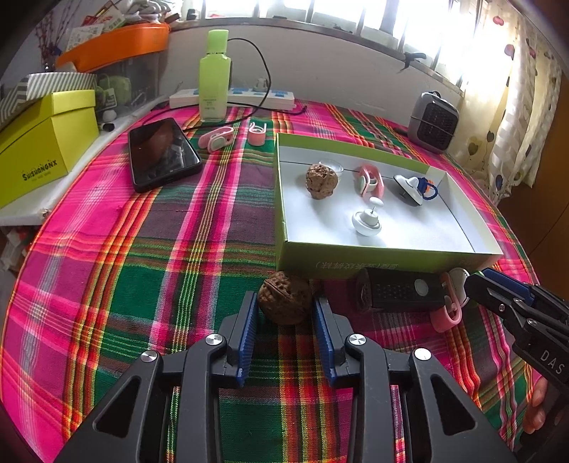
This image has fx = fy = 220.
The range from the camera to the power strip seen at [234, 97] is 34.4 cm.
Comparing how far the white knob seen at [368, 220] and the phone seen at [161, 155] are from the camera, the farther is the phone.
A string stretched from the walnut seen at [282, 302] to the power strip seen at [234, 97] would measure 39.7 cm.
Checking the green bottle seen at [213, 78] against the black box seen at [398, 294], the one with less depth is the black box.
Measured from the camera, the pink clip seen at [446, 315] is 11.7 cm away.
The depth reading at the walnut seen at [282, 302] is 10.7 cm.
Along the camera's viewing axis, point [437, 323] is 12.4 cm out.
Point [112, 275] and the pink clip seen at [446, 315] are 23.9 cm apart.
